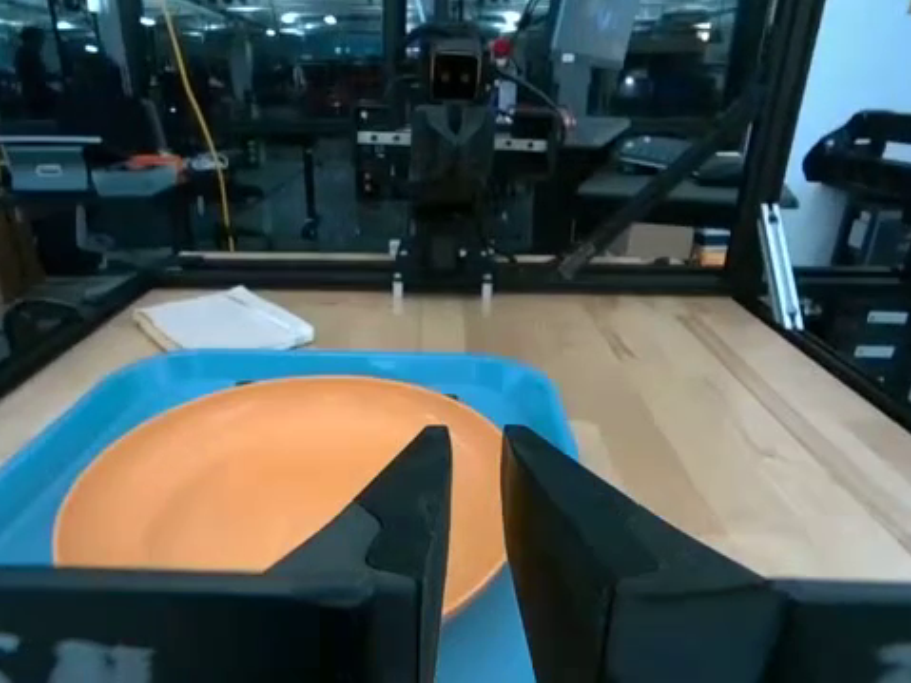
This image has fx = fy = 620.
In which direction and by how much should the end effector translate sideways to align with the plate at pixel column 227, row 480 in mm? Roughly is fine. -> 132 millimetres to the left
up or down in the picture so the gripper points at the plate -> down
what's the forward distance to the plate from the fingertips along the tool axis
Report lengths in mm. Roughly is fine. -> around 244 millimetres
